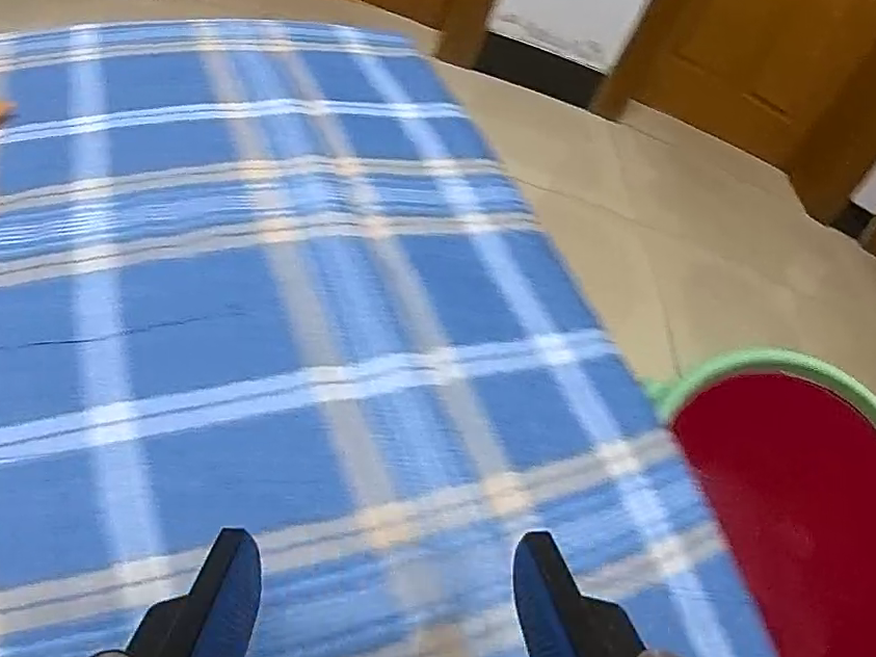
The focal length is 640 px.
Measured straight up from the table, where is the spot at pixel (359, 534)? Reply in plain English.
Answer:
It's 0.0 cm up.
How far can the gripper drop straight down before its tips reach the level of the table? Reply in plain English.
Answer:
The drop is 3.7 cm.
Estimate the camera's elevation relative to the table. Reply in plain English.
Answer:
It's 16.0 cm up.
